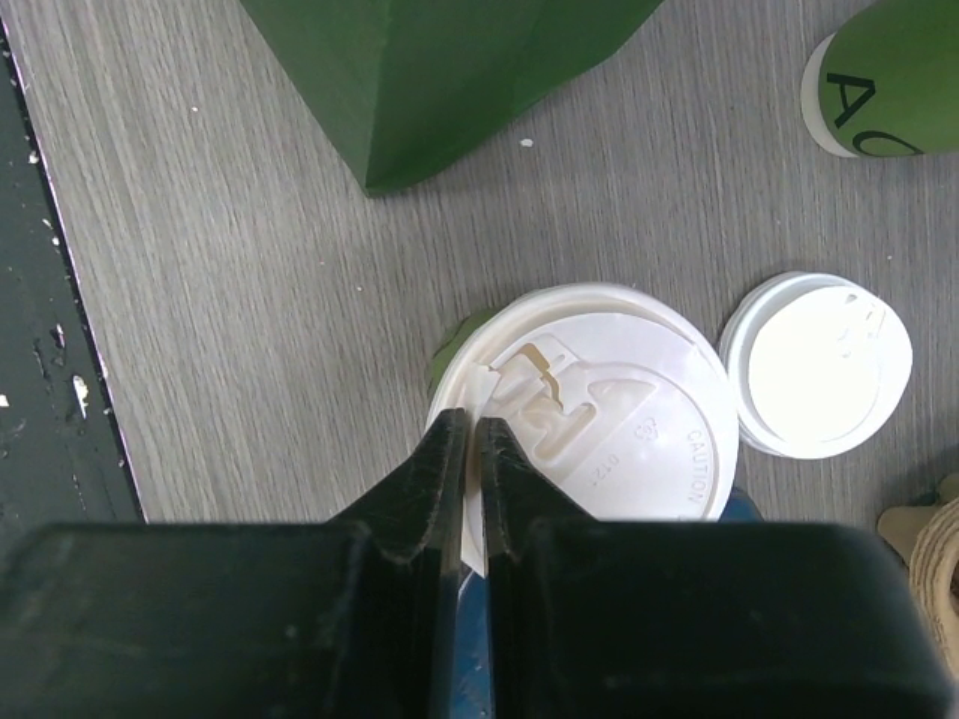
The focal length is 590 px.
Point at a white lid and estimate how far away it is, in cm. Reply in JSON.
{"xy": [817, 352], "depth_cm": 27.0}
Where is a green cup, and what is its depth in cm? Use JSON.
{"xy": [880, 81], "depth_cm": 23.2}
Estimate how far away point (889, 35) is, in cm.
22.6
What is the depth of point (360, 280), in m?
0.25
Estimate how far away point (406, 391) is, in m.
0.26
